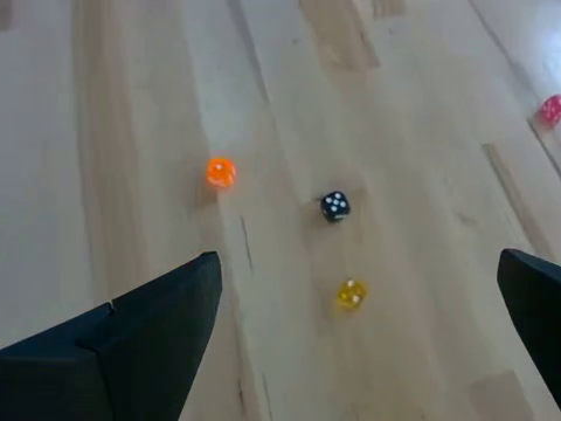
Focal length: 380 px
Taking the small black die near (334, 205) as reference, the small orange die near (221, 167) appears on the left side in the photo.
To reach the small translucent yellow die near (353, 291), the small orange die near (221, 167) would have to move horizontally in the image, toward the right.
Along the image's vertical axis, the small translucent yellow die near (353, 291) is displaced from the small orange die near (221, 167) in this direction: down.
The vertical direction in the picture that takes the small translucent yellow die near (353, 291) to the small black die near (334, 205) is up.
